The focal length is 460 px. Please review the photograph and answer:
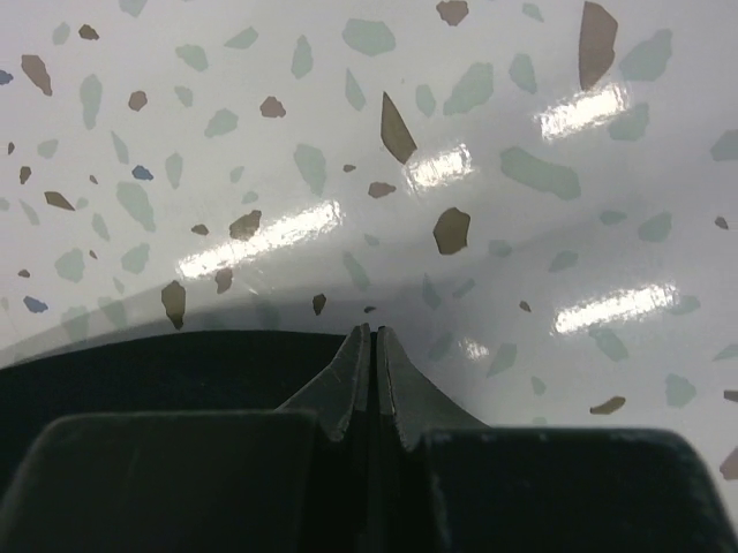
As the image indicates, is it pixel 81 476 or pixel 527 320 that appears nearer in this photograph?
pixel 81 476

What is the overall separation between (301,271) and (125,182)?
0.315 feet

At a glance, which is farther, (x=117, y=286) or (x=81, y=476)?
(x=117, y=286)

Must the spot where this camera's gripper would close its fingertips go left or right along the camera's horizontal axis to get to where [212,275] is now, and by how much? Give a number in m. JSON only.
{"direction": "left", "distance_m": 0.077}

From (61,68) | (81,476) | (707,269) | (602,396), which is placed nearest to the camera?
(81,476)

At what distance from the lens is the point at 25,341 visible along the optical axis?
0.256m

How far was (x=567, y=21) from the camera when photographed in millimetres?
153

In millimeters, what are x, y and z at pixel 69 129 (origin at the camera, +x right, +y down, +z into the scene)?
(-146, -73, 212)

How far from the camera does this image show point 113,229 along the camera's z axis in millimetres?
221

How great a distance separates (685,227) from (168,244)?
0.217 meters

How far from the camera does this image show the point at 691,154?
154 millimetres

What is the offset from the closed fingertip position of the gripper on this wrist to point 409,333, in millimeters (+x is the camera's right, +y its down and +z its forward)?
(15, 4, 48)

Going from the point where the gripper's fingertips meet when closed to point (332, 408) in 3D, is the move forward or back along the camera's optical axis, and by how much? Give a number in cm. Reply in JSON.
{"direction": "back", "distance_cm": 6.8}

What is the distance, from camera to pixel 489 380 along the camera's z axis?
0.194 meters

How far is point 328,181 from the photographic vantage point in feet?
0.618

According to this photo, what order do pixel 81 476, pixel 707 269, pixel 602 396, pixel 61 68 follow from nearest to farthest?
1. pixel 81 476
2. pixel 707 269
3. pixel 602 396
4. pixel 61 68

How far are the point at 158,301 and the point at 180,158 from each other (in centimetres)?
7.2

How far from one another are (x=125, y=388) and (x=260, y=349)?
87 millimetres

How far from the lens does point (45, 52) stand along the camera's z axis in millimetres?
205

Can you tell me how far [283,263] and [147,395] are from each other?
4.33 inches

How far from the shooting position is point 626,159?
0.159 m

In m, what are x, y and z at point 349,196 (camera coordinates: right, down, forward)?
(-0.012, -0.036, 0.188)

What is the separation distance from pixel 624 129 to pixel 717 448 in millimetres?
131

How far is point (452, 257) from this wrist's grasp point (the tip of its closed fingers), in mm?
55

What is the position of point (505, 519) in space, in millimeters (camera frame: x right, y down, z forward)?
(8, 16, 30)

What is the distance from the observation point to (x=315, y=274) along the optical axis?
201 millimetres
